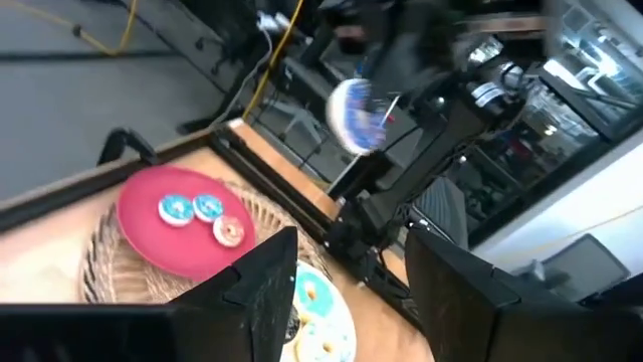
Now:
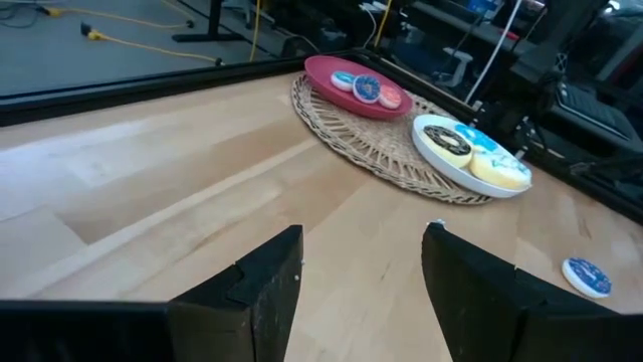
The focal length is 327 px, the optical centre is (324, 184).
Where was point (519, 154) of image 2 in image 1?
[360, 285]
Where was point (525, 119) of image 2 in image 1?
[373, 248]
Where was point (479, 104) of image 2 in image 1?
[341, 204]
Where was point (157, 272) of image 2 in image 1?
out of view
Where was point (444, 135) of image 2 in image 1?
hidden
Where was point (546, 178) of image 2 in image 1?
[380, 311]
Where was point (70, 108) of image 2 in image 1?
out of view
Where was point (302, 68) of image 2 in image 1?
[125, 182]
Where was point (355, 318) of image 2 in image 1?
out of view
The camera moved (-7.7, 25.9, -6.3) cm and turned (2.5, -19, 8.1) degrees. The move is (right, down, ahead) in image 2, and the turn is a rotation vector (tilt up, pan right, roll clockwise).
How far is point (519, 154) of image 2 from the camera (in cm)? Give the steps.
Match in image 1: (360, 285)
Lens distortion: small
Corrected for the turn = (360, 285) rotated by (-2.5, 19, -8.1) degrees = (497, 298)
Disparity in y = 298 - 154 = 144 px
Pixels from centre = 298 - 184 = 114 px
Depth = (focal length * move down - pixels from centre * move ahead) / disparity = (327 * 25.9 - 114 * (-6.3)) / 144 = (8469.3 - (-718.2)) / 144 = 9187.5 / 144 = 63.8 cm
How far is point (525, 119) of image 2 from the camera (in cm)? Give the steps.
Match in image 1: (373, 248)
Lens distortion: small
Corrected for the turn = (373, 248) rotated by (-2.5, 19, -8.1) degrees = (507, 255)
Disparity in y = 255 - 119 = 136 px
Pixels from centre = 255 - 184 = 71 px
Depth = (focal length * move down - pixels from centre * move ahead) / disparity = (327 * 25.9 - 71 * (-6.3)) / 136 = (8469.3 - (-447.3)) / 136 = 8916.6 / 136 = 65.6 cm
